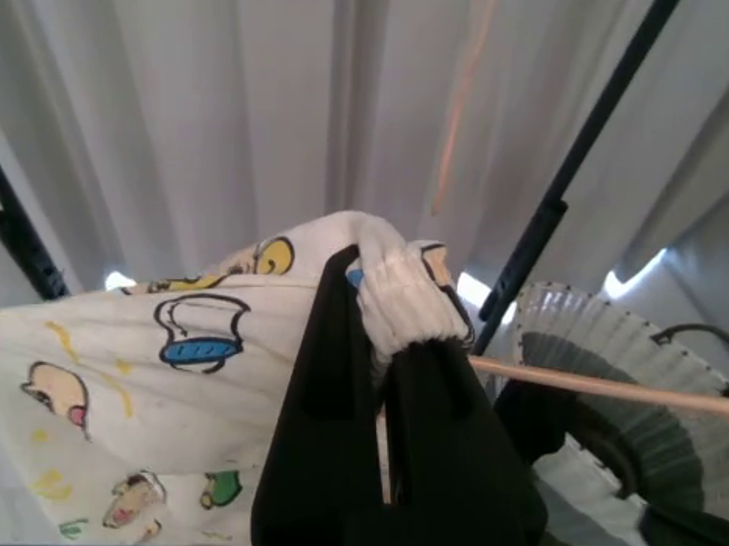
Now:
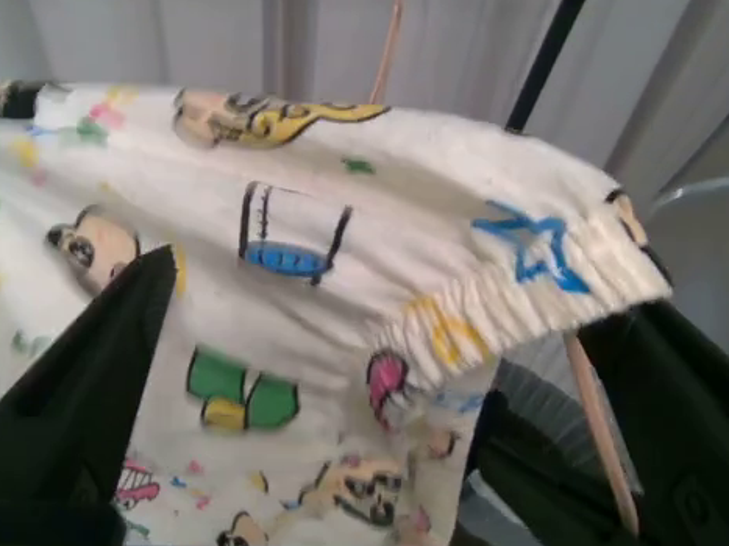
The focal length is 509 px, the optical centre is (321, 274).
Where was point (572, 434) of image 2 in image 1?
[644, 427]
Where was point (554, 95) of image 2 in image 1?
[646, 66]
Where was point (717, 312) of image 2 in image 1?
out of view
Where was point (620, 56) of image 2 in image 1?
[726, 21]
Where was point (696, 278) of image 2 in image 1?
out of view
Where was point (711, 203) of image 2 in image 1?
out of view
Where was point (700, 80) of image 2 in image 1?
out of view
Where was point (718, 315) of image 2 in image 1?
out of view
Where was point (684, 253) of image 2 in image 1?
out of view
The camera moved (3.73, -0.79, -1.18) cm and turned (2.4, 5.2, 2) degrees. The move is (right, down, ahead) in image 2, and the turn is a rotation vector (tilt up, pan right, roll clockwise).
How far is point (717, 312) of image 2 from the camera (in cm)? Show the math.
Match in image 1: out of view, so can't triangulate
Depth by eye ≈ 133.8 cm
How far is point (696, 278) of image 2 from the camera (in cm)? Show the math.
Match in image 1: out of view, so can't triangulate
Depth by eye ≈ 138.4 cm
